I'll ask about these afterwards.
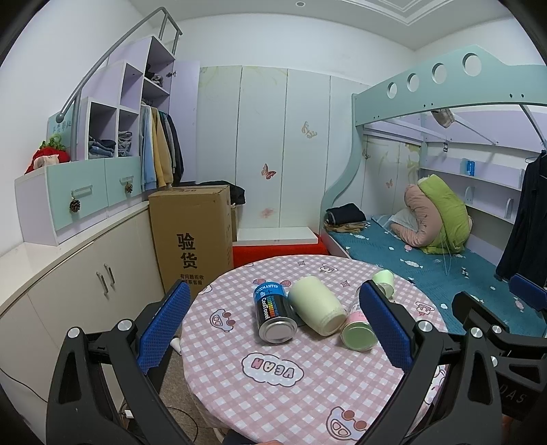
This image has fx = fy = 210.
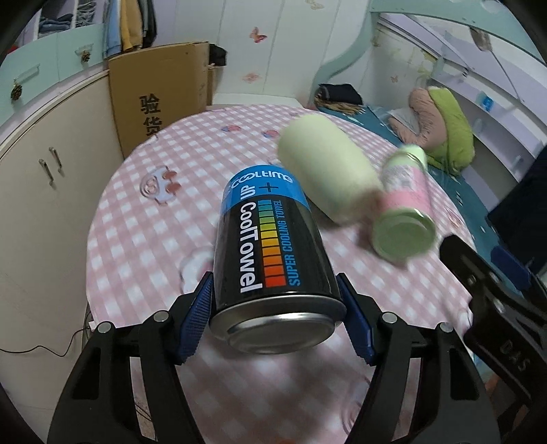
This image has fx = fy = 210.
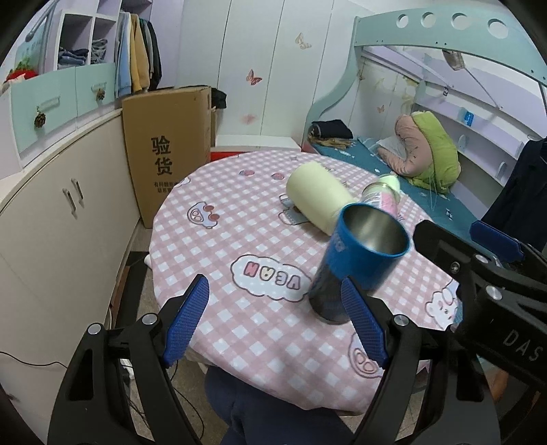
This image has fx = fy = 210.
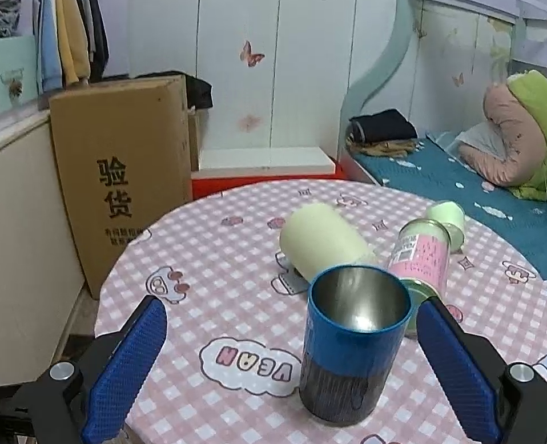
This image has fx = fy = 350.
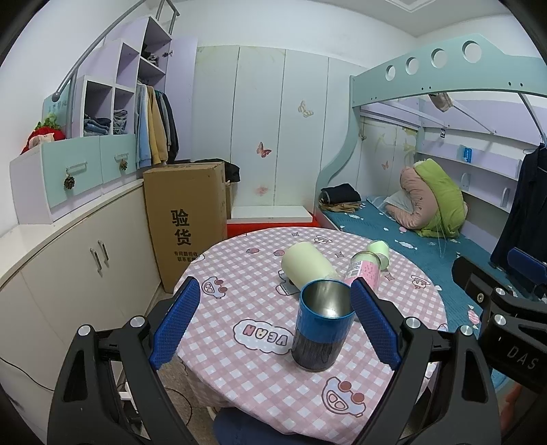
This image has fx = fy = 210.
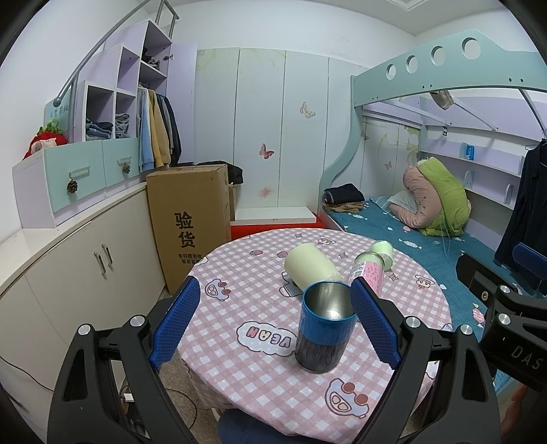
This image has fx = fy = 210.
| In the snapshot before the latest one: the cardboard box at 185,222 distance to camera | 1138 mm |
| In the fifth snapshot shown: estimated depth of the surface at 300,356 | 223 mm |
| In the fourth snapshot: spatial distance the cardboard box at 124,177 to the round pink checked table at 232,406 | 1023 mm |
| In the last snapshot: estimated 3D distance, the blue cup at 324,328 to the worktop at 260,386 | 121 mm |
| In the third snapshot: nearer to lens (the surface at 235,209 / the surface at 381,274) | the surface at 381,274 |
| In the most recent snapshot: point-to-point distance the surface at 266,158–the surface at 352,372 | 1733 mm |
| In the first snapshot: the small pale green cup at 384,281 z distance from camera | 422 mm |
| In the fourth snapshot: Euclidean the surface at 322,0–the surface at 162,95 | 1086 mm |
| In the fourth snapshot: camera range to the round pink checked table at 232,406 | 257 mm |
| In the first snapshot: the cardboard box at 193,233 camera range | 1123 mm |
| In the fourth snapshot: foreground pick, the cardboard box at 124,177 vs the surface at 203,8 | the cardboard box at 124,177 |
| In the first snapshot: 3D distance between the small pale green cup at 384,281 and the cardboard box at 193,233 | 994 mm |
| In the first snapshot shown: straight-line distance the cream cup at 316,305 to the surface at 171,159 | 1386 mm |
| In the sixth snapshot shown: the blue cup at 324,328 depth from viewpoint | 187 mm |
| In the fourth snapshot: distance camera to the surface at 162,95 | 995 mm |
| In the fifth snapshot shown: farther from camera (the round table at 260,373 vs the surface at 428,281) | the surface at 428,281 |
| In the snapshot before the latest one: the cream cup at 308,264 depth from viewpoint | 360 mm |
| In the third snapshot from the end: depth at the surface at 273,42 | 1621 mm |
